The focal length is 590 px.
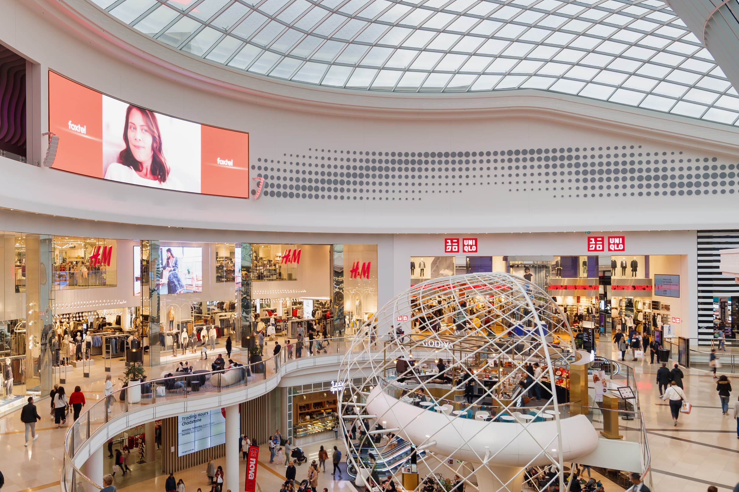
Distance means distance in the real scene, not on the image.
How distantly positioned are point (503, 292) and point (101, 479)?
1391cm

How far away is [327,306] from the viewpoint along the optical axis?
111 feet

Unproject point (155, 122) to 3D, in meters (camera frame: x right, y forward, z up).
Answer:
(-9.02, 24.14, 5.21)

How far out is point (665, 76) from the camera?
31833 mm

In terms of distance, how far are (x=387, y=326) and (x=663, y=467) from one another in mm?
17502

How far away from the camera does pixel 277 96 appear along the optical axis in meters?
29.0

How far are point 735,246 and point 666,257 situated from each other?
3014 millimetres

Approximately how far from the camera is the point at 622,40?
98.4 feet

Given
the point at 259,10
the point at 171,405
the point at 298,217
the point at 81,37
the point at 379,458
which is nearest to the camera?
the point at 379,458

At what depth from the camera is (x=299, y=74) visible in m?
29.9

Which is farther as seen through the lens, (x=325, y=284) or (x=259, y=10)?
(x=325, y=284)

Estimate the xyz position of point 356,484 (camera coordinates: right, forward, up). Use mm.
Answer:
(-496, 19423, -7915)

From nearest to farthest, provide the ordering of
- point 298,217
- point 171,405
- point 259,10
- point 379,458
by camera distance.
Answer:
point 379,458
point 171,405
point 259,10
point 298,217

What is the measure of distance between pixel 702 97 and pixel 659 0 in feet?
30.7

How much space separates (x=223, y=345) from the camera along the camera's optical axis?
28251 mm

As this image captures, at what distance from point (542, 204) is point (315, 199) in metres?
12.3

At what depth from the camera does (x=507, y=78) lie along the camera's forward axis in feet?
109

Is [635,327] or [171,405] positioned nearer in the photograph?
[171,405]

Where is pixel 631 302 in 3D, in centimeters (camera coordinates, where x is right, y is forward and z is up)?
(1514, 3691, -336)

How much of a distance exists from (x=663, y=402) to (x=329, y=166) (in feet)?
60.6

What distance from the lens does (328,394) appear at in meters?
27.7

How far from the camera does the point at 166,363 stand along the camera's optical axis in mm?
23766

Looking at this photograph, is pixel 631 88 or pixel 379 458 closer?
pixel 379 458
